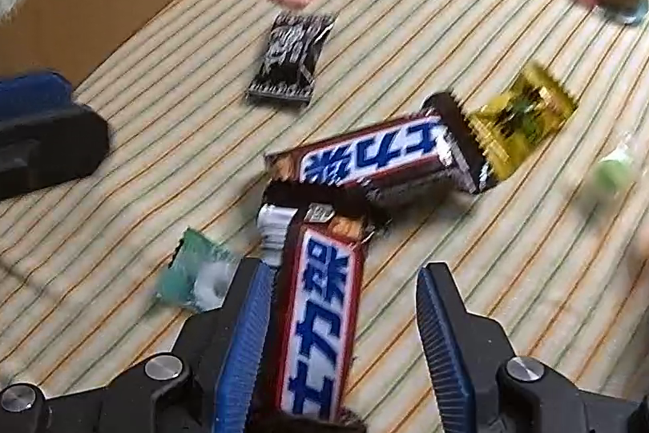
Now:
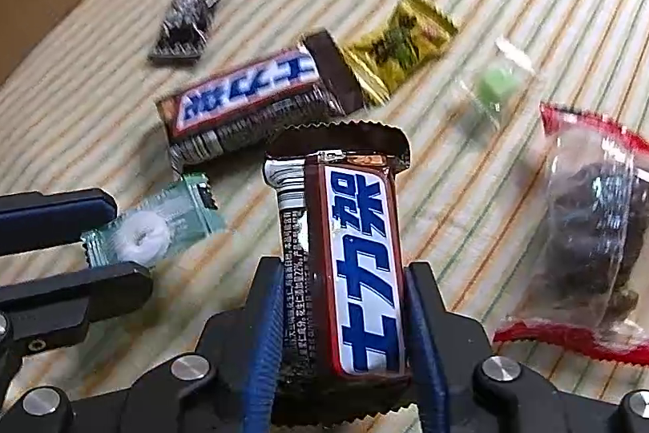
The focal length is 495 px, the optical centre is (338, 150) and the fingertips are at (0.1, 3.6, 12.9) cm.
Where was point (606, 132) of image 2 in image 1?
out of view
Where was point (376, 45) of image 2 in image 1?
[502, 115]
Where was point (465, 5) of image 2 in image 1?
[579, 76]
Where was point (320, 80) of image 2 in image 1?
[451, 154]
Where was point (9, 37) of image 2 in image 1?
[78, 48]
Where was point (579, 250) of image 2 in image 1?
out of view
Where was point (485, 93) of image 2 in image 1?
[605, 180]
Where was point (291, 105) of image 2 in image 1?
[423, 181]
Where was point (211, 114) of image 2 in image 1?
[336, 180]
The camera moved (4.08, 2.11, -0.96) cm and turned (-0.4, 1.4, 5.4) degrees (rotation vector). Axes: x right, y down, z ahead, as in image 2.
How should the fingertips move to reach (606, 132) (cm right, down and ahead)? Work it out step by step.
In image 1: out of view, so can't triangulate
Depth by eye ~ 14.2 cm
Right of the camera ~ 8.6 cm
Down from the camera ~ -0.6 cm
Offset = (right, down, depth) - fingertips = (8.6, -0.6, 14.2) - (0.1, 3.6, 12.9) = (8.5, -4.2, 1.3) cm
Would closing now pinch that exact spot? no
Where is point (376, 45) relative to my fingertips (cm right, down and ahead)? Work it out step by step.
In image 1: (502, 115)
Lens distortion: small
Corrected for the turn = (502, 115) rotated by (0.4, -1.4, -5.4) degrees = (485, 97)
Shift in x = 485 - 376 = 109 px
Pixels from centre = 485 - 338 = 147 px
Depth = (focal length * move right - pixels from centre * move ahead) / shift = (495 * 4.08 - 147 * (-0.96)) / 109 = (2019.6 - (-141.12)) / 109 = 2160.72 / 109 = 19.8 cm
Right of the camera = (x - centre x) * depth / focal length = (376 - 338) * 19.8 / 495 = 1.5 cm
Down from the camera = (y - centre y) * depth / focal length = (45 - 150) * 19.8 / 495 = -4.2 cm
Offset = (right, down, depth) - fingertips = (1.5, -4.2, 19.8) - (0.1, 3.6, 12.9) = (1.4, -7.8, 6.9) cm
Would closing now pinch that exact spot? no
